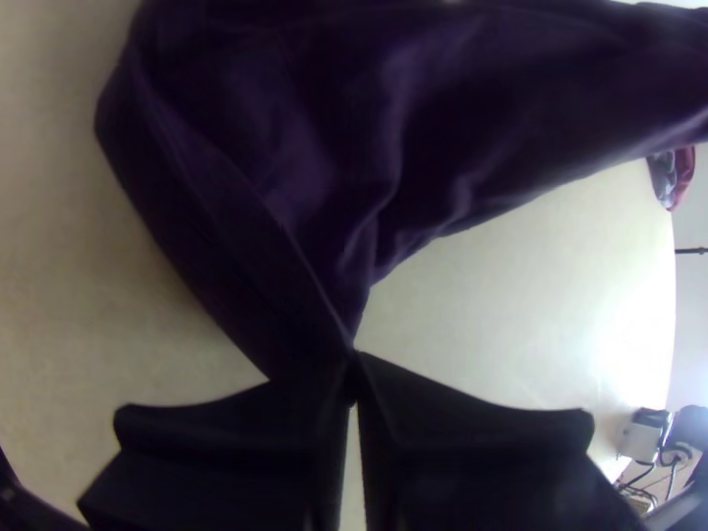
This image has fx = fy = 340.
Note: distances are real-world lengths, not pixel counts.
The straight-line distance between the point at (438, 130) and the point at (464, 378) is 13.6 cm.
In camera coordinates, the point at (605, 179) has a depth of 27.7 cm.
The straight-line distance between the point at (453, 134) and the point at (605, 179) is 23.9 cm.
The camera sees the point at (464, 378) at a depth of 17.7 cm.
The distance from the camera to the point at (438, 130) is 16.5 cm.
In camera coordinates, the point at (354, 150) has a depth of 14.8 cm.
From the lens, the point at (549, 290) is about 21.5 cm away.
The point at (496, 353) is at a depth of 18.9 cm.
